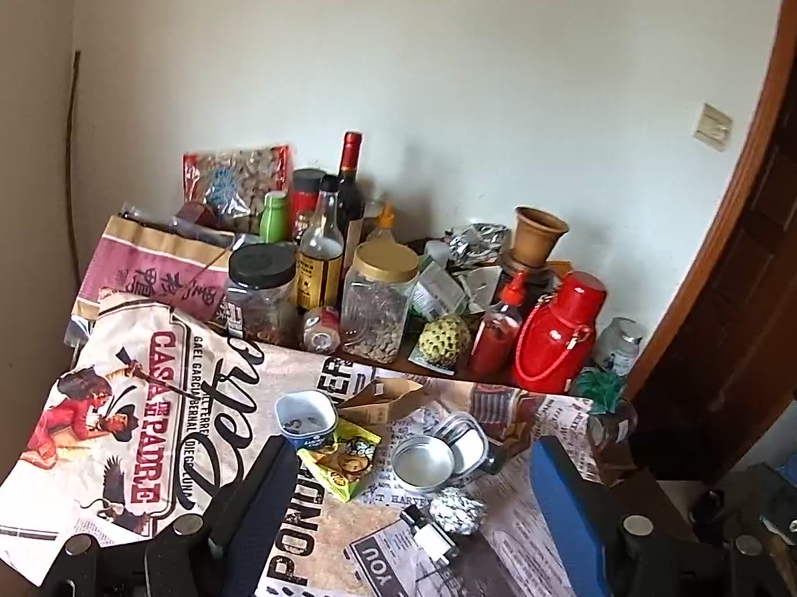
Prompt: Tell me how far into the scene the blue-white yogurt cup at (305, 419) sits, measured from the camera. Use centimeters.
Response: 46.0cm

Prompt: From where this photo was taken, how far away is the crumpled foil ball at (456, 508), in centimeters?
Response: 39.3cm

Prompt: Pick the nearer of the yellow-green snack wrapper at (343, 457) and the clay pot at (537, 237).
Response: The yellow-green snack wrapper

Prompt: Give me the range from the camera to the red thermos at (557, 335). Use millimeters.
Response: 524mm

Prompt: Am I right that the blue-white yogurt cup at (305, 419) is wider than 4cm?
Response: Yes

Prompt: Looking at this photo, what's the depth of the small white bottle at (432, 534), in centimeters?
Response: 37.9cm

